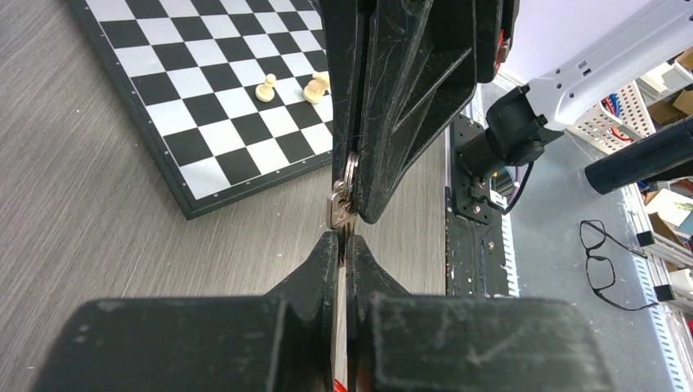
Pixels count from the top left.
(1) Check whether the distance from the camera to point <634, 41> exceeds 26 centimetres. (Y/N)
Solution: Y
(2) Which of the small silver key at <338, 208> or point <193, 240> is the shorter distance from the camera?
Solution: the small silver key at <338, 208>
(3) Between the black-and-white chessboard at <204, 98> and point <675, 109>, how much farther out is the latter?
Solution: about 303.6 centimetres
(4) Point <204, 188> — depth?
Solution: about 33.2 centimetres
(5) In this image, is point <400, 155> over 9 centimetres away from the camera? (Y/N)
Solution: Y
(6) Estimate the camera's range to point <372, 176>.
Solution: about 12.9 centimetres
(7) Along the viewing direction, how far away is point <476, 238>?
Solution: about 50.3 centimetres
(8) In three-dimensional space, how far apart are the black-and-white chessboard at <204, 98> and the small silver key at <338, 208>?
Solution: about 30.0 centimetres
